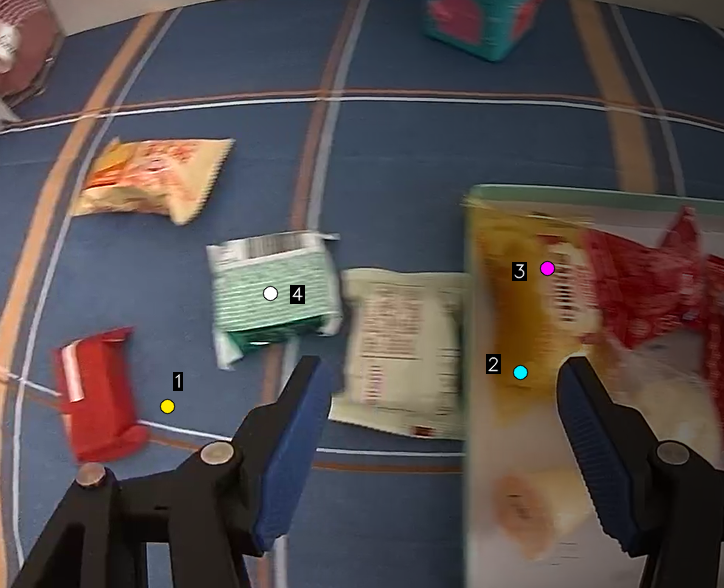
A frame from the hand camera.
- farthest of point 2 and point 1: point 1
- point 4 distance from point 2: 12.5 cm
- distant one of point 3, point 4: point 4
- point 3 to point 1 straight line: 20.9 cm
